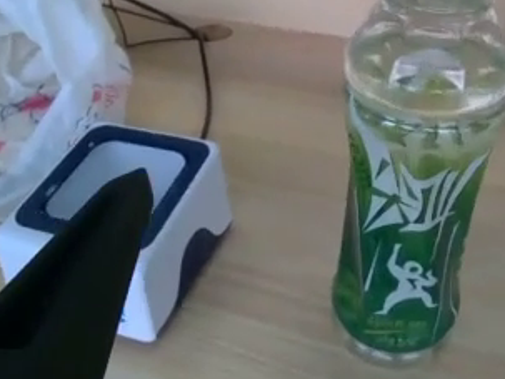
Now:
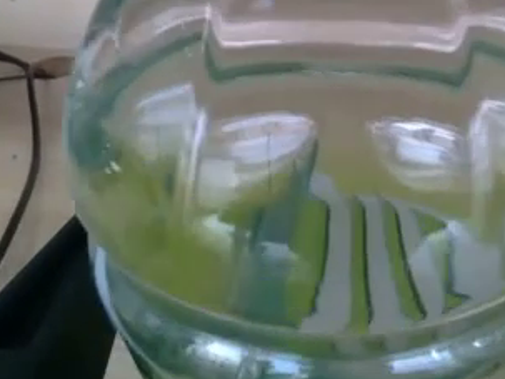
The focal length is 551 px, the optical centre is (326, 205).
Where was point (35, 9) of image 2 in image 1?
out of view
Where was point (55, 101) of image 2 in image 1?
[216, 57]
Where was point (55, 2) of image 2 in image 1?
out of view
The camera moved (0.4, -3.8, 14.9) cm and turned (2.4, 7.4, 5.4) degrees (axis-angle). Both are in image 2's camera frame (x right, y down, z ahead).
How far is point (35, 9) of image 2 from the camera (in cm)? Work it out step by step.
Same point in image 1: out of view, so can't triangulate
Estimated depth: about 49.6 cm
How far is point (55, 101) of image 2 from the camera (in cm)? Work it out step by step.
Same point in image 1: (216, 57)
Lens distortion: small
Without the rotation = (216, 57) rotated by (-2.4, -7.4, -5.4) degrees = (128, 91)
Disparity in x = 128 - 55 = 73 px
Pixels from centre = 128 - 326 = -198 px
Depth = (focal length * move right - pixels from centre * move ahead) / disparity = (551 * 0.4 - (-198) * 14.9) / 73 = (220.4 - (-2950.2)) / 73 = 3170.6 / 73 = 43.4 cm
